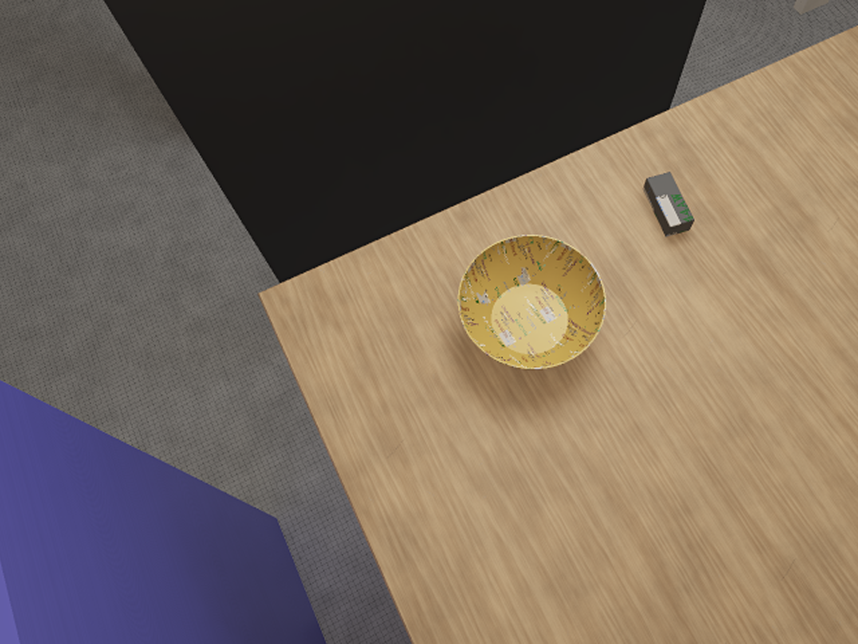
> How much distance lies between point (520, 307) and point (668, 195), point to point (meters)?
roughly 0.218 m
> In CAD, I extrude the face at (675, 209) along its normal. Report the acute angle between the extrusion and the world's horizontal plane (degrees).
roughly 90°
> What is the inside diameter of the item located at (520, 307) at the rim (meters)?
roughly 0.148 m
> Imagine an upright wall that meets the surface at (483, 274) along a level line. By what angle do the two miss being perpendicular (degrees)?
roughly 57°
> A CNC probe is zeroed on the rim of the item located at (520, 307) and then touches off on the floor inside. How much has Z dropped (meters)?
roughly 0.049 m
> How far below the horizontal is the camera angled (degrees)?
roughly 66°
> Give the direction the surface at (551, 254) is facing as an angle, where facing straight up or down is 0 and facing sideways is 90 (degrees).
roughly 59°
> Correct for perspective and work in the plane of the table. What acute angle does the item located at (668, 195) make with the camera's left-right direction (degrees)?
roughly 74°
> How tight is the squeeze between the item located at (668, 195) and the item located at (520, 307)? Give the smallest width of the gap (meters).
roughly 0.120 m
